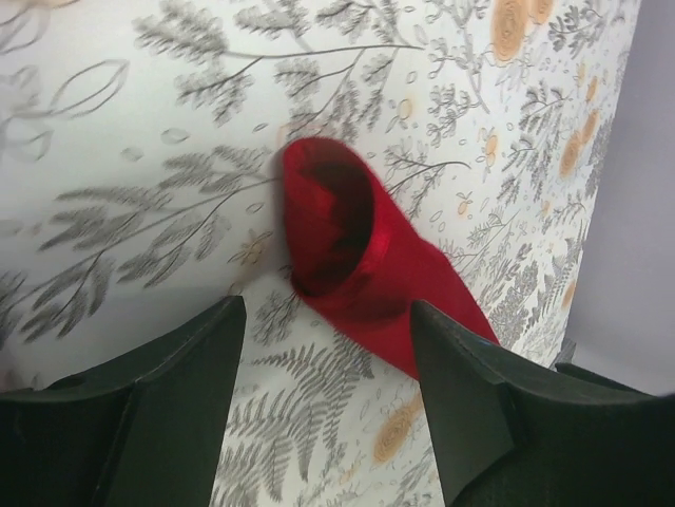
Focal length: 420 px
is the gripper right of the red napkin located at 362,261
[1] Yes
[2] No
2

